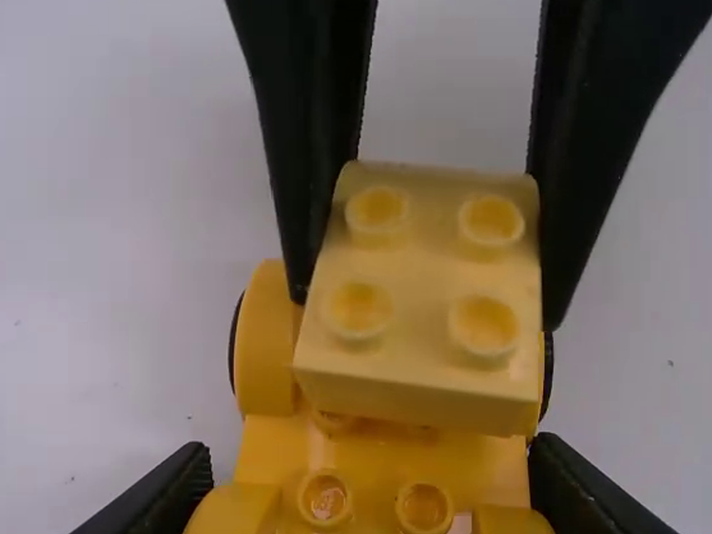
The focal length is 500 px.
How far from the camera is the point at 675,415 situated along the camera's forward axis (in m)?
0.11

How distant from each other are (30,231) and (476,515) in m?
0.15

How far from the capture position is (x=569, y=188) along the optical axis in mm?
68

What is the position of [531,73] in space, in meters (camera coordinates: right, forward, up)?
(0.066, 0.188, 0.072)

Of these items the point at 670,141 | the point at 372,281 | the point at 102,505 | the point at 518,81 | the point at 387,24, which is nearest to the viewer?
the point at 372,281

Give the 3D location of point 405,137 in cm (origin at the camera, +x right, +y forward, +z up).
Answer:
(1.7, 16.9, 4.3)

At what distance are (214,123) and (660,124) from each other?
0.501 ft

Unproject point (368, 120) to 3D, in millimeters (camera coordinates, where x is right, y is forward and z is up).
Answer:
(4, 175, 51)

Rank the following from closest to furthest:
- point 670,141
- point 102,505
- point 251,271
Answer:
point 102,505 → point 251,271 → point 670,141

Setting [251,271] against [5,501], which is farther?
[251,271]

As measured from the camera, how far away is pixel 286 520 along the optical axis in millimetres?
78

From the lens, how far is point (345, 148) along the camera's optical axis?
89mm

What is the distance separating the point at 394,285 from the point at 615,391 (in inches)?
2.89

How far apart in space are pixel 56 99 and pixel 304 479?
18.4cm

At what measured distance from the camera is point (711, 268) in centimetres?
13.1

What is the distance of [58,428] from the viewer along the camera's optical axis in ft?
0.38

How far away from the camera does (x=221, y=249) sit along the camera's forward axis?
144 millimetres

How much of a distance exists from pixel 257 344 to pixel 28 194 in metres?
0.12

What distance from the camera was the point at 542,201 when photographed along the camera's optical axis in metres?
0.07

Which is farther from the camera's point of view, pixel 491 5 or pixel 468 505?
pixel 491 5

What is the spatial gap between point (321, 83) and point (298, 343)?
0.04 metres

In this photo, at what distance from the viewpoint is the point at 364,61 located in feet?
0.28

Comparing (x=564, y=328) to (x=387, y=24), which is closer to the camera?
(x=564, y=328)
